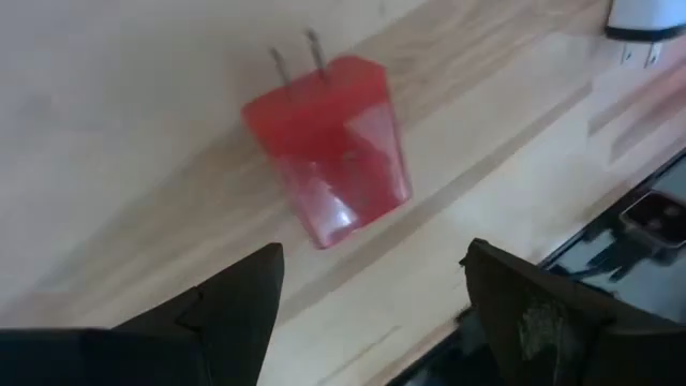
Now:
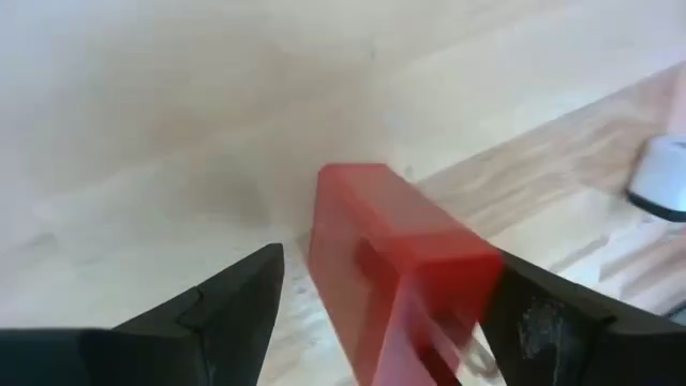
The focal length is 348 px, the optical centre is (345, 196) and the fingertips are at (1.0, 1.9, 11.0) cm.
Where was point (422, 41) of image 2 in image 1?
out of view
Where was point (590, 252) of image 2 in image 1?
[576, 102]
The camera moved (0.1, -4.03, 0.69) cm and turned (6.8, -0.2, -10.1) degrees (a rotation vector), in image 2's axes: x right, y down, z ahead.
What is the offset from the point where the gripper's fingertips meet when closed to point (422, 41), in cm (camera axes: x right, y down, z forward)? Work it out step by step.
Same point in image 1: out of view, so can't triangulate
Depth by eye ≈ 10.7 cm
Right of the camera = (x − centre x) × depth ÷ focal length = (422 − 345) × 10.7 ÷ 348 = 2.4 cm
Down from the camera = (y − centre y) × depth ÷ focal length = (41 − 196) × 10.7 ÷ 348 = -4.8 cm
Offset = (right, down, depth) − fingertips = (2.4, -4.8, 10.7) − (1.0, 1.9, 11.0) = (1.4, -6.7, -0.3) cm
Between the fingers? no
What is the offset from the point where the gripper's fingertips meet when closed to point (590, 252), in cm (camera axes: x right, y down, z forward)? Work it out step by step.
Same point in image 1: (576, 102)
Lens distortion: small
With the camera's turn undone = (576, 102) rotated by (-6.8, 0.2, 10.1) degrees = (583, 186)
Parallax in y = 186 − 252 = -66 px
Pixels from centre = 186 − 196 = -10 px
Depth = (focal length × move down − pixels from centre × move ahead) ÷ parallax = (348 × (-4.03) − (-10) × 0.69) ÷ (-66) = (-1402.44 − (-6.9)) ÷ (-66) = -1395.54 ÷ (-66) = 21.1 cm
Right of the camera = (x − centre x) × depth ÷ focal length = (590 − 345) × 21.1 ÷ 348 = 14.9 cm
Down from the camera = (y − centre y) × depth ÷ focal length = (252 − 196) × 21.1 ÷ 348 = 3.4 cm
Offset = (right, down, depth) − fingertips = (14.9, 3.4, 21.1) − (1.0, 1.9, 11.0) = (13.9, 1.5, 10.1) cm
Between the fingers? no
